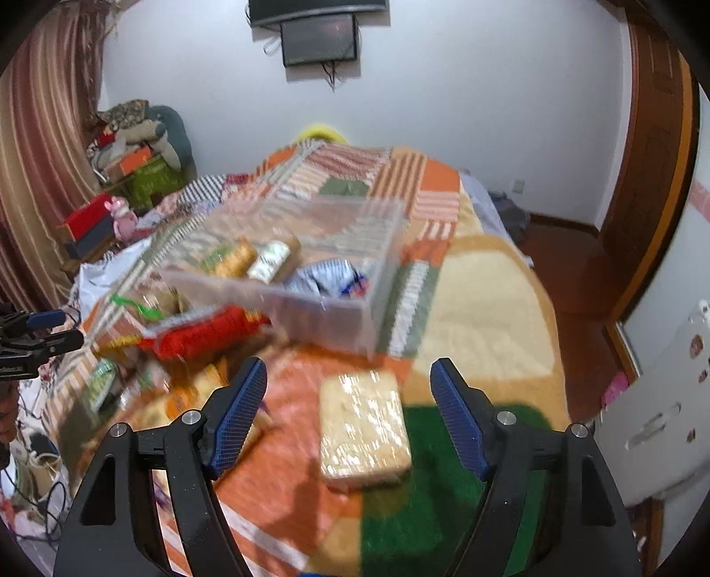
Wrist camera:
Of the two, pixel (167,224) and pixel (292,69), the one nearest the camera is pixel (167,224).
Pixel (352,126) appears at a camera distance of 1.345 metres.
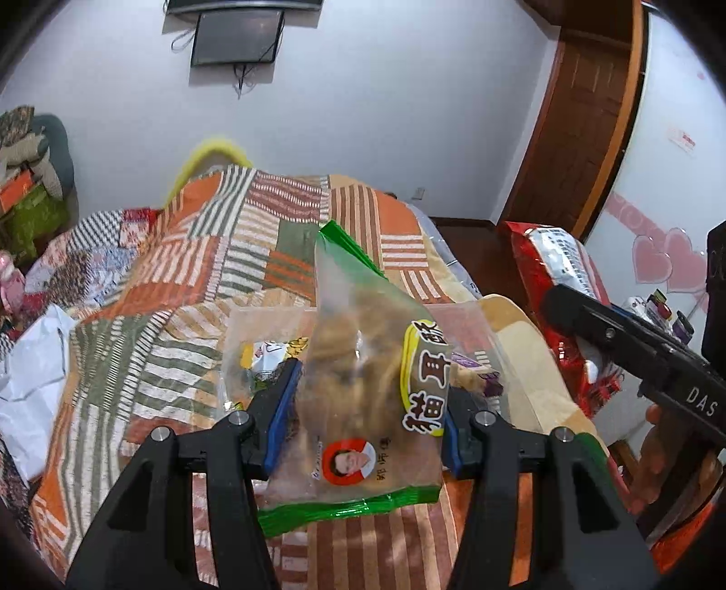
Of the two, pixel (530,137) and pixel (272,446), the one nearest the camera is pixel (272,446).
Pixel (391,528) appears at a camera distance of 0.170 metres.
